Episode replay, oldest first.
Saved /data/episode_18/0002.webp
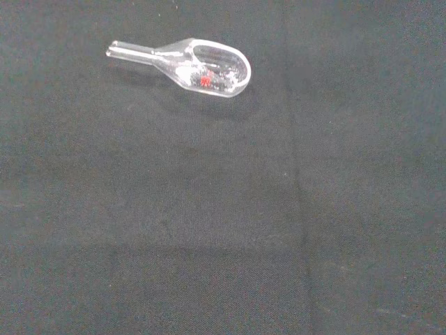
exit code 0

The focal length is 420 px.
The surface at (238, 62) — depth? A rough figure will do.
33 cm

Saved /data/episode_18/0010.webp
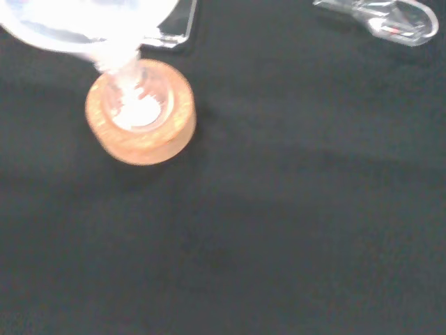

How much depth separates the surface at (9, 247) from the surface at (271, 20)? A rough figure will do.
8 cm

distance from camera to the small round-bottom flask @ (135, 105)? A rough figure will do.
30 cm

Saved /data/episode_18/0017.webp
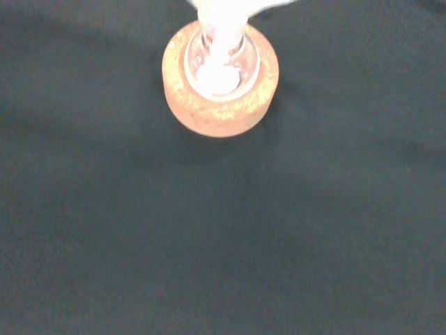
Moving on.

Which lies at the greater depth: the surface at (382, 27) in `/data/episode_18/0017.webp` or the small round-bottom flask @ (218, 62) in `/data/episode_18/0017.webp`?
the surface at (382, 27) in `/data/episode_18/0017.webp`

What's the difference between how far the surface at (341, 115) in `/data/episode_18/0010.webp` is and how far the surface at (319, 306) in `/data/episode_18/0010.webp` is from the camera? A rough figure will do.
6 cm

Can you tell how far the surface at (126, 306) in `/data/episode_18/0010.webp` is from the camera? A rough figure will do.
29 cm

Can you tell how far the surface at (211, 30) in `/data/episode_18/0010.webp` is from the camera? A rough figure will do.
38 cm

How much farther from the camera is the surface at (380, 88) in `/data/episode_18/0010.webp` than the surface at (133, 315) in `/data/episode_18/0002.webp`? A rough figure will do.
12 cm

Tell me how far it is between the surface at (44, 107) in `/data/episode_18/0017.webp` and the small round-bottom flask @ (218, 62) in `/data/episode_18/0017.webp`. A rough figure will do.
13 cm

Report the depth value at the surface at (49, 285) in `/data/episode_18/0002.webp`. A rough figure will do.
25 cm

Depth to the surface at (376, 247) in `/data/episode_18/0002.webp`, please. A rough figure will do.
29 cm

